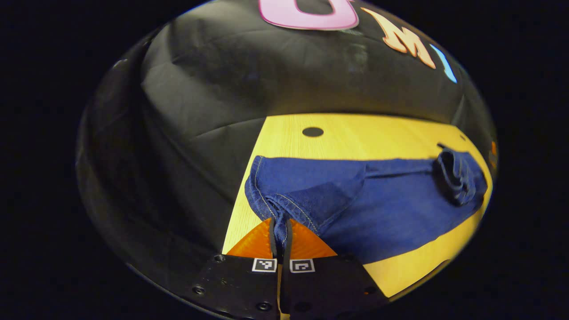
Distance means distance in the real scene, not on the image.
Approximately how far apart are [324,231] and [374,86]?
0.457 m

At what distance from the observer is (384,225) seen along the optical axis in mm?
133

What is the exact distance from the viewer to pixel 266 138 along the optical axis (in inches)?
13.50

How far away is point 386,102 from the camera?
347 mm

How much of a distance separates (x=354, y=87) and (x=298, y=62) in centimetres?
17.9

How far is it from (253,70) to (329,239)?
0.424 metres

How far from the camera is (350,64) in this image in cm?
26.6

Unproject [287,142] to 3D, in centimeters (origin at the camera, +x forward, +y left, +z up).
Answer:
(32.3, -0.9, 5.3)

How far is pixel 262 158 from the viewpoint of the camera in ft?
0.870

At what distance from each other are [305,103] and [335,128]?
124 mm

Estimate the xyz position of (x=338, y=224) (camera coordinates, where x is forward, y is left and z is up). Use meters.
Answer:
(0.149, -0.067, -0.086)

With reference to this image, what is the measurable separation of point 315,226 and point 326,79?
38.6cm

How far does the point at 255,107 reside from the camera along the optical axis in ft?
1.256

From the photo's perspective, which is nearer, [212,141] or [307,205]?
[307,205]

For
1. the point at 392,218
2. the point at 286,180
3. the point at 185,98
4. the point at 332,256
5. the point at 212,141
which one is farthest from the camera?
the point at 212,141

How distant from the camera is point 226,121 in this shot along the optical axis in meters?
0.404

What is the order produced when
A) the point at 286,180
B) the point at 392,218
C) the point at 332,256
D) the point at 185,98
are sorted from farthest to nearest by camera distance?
the point at 185,98 > the point at 286,180 > the point at 392,218 > the point at 332,256

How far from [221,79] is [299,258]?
43.2 centimetres

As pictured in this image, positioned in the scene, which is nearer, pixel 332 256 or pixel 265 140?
pixel 332 256

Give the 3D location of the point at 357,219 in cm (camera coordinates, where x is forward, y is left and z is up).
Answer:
(15.0, -9.4, -8.2)

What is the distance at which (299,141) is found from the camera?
321mm

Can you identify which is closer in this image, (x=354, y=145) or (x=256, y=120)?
(x=354, y=145)

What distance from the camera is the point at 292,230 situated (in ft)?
0.362
